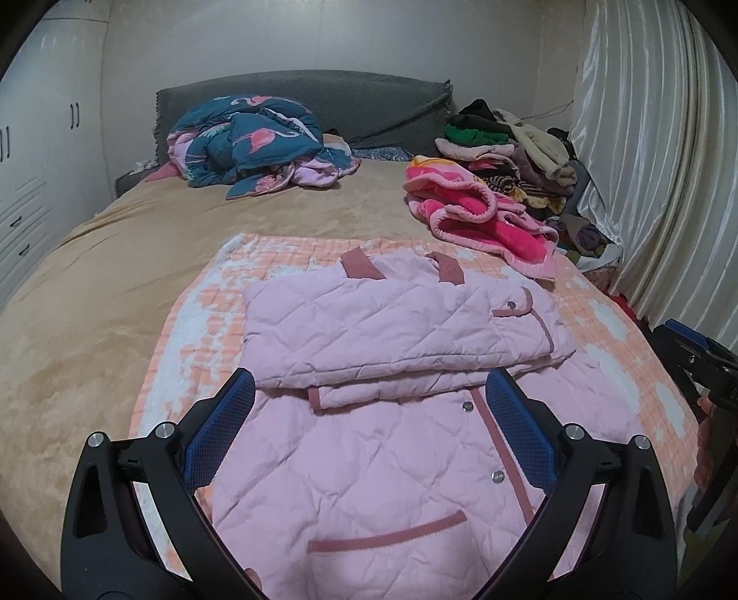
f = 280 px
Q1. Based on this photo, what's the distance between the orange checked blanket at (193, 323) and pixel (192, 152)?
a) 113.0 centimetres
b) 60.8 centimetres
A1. a)

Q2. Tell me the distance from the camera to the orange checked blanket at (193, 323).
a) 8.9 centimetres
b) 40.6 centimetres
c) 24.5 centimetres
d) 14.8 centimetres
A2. b)

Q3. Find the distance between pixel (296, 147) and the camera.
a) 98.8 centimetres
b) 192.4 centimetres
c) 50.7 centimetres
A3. a)

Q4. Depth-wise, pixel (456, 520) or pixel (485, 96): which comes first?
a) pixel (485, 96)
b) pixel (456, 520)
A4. b)

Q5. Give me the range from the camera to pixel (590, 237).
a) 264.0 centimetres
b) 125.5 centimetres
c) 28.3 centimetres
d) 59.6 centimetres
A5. b)

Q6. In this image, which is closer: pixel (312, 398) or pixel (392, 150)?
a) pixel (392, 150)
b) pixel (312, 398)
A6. b)

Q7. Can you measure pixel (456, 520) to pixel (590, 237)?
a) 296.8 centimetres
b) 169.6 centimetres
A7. b)

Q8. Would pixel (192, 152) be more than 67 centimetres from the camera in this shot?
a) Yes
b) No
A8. a)

